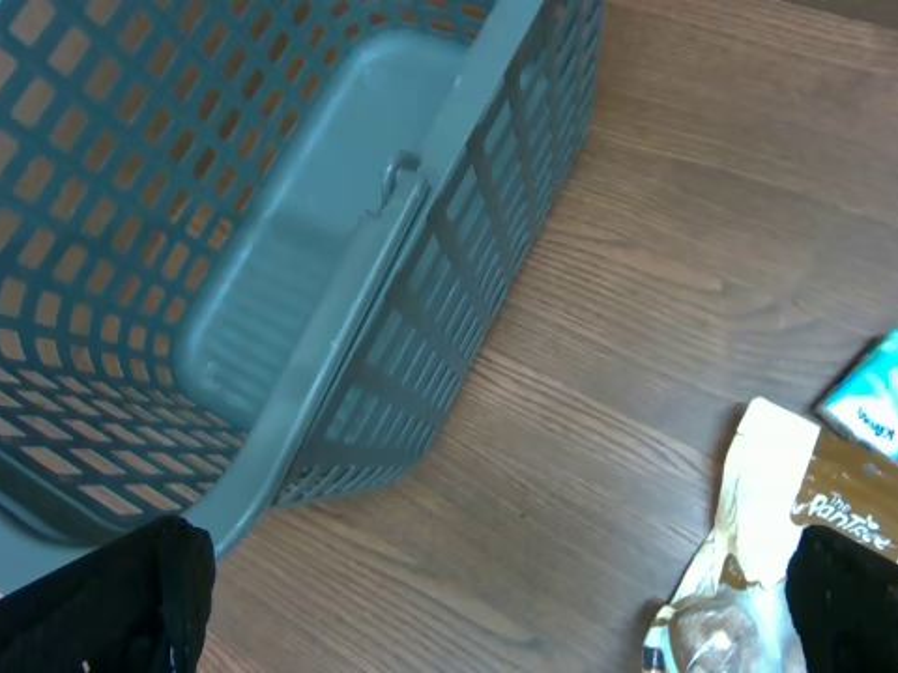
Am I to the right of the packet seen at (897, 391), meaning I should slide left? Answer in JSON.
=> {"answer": false}
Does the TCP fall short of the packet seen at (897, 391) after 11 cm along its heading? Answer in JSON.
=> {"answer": true}
